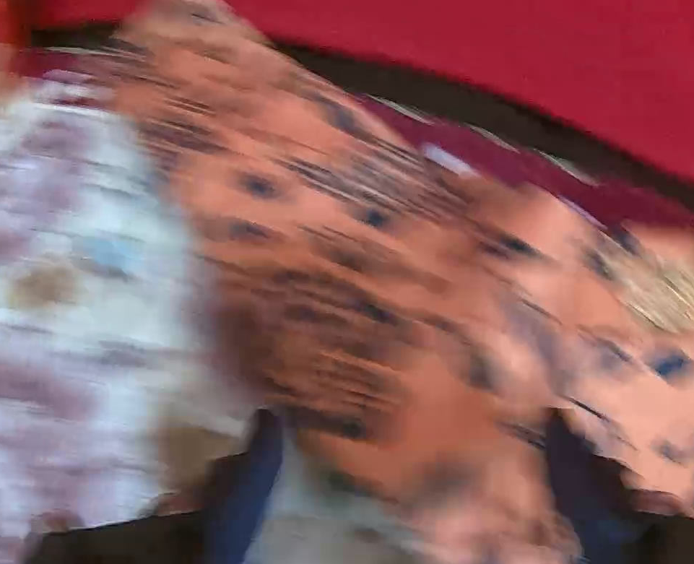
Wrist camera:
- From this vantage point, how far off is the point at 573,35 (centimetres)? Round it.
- Approx. 29 centimetres
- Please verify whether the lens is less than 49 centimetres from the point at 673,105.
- Yes
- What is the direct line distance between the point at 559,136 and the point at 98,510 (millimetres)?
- Approx. 415 millimetres
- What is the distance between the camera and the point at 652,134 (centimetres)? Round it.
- Approx. 31 centimetres
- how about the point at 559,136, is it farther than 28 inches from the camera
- No
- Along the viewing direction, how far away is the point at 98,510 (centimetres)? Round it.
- Approx. 16 centimetres
